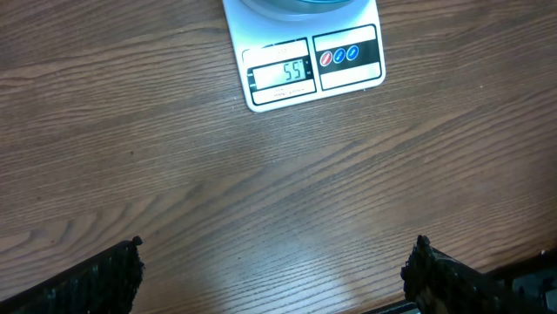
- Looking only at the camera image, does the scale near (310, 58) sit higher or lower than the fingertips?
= higher
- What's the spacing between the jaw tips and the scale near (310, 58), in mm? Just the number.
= 240
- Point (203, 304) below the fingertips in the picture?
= yes
